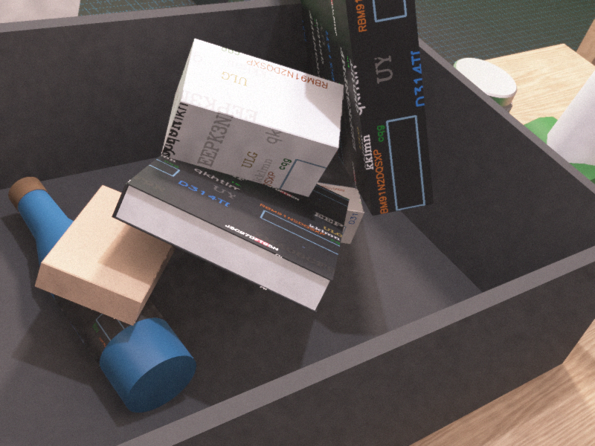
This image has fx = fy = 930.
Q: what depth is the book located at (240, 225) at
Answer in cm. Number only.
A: 66.8
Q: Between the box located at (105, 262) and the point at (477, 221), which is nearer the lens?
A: box located at (105, 262)
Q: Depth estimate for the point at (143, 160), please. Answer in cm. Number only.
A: 92.9
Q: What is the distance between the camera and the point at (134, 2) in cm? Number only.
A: 307.0
